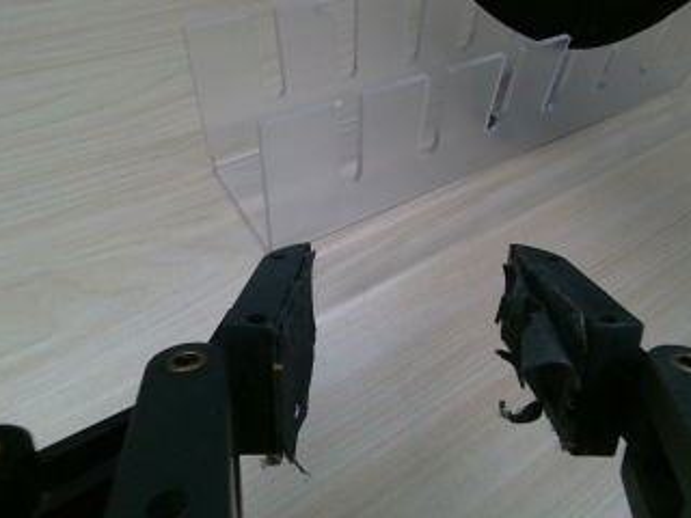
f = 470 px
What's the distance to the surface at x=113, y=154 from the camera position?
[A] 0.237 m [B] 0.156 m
[A] 0.237 m
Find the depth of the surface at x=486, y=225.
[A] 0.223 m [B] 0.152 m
[A] 0.223 m
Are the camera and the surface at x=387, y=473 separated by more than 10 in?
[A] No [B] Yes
[A] No
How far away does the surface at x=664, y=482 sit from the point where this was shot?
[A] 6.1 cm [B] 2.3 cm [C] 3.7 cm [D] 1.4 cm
[A] 6.1 cm
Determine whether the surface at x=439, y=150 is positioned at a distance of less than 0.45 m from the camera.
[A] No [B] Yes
[B] Yes
